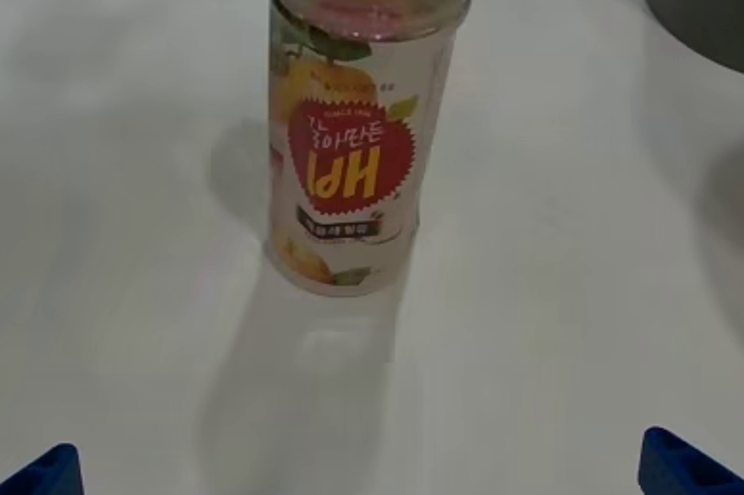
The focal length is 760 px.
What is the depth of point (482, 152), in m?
0.403
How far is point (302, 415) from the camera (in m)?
0.302
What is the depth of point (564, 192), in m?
0.389
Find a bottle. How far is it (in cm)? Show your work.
Location: (361, 22)
Edge pixels: (271, 10), (466, 12)
Span in the image = √((466 − 271)² + (12 − 10)²) = 195 px
Physical span ≈ 6.2 cm
Depth = focal length × physical span / span in the image = 760 × 6.2 / 195 = 24.2 cm
